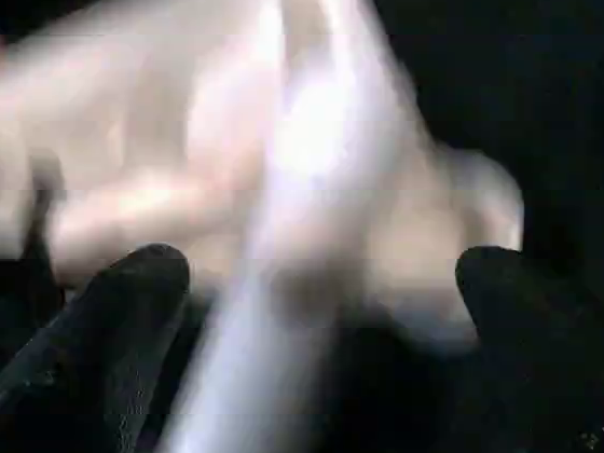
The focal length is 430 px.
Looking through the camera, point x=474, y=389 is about 7 in away.
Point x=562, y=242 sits 8 in from the camera.
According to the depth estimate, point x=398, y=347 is 8 in from the camera.
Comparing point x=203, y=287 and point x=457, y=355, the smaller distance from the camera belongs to point x=457, y=355.
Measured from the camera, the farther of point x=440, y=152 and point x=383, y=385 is point x=440, y=152.
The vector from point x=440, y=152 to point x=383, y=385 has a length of 6 in.
